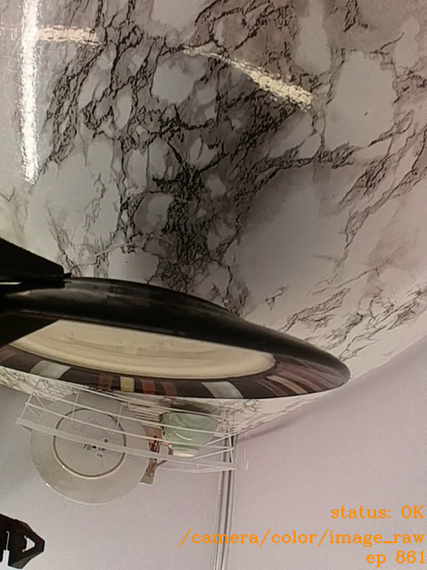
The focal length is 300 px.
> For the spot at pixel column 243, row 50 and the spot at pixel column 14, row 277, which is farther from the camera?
spot at pixel column 243, row 50
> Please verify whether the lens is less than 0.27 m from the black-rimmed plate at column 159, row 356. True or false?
true
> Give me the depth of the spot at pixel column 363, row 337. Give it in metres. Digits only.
0.305
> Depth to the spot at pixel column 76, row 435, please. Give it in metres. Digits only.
0.420
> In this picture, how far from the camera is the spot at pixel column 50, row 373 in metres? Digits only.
0.205
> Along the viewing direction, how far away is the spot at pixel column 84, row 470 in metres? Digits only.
0.398
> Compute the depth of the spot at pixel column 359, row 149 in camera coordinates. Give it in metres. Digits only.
0.144
